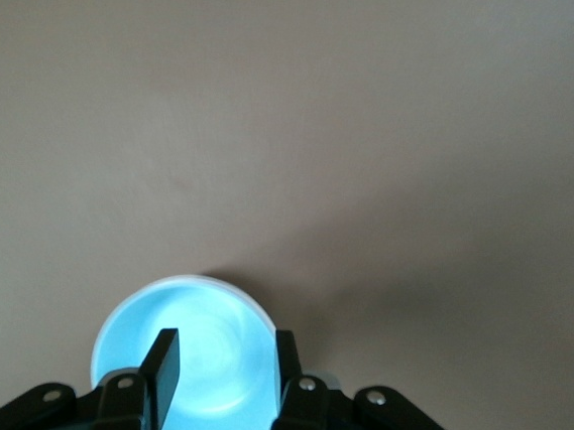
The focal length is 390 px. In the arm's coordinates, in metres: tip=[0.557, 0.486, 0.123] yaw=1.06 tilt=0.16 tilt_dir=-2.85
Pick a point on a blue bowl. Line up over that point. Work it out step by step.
Blue bowl: at (194, 344)
Spot straight below the gripper: (257, 290)
Gap right in the picture ≈ -0.045 m
Gap up in the picture ≈ -0.037 m
Picture right, in the arm's axes = (cos(yaw), sin(yaw)) = (cos(1.06), sin(1.06)) = (0.489, 0.872)
Picture up, in the arm's axes = (-sin(yaw), cos(yaw)) = (-0.872, 0.489)
Move = gap right × picture right + gap up × picture up = -0.045 × (0.489, 0.872) + (-0.037) × (-0.872, 0.489) = (0.010, -0.057) m
Target = tip + move = (0.557, 0.486) + (0.010, -0.057) = (0.567, 0.429) m
Distance to move = √(0.010² + (-0.057)²) = 0.058 m
Lined up already (within 0.02 m)? 0.058 ≥ 0.02, so no
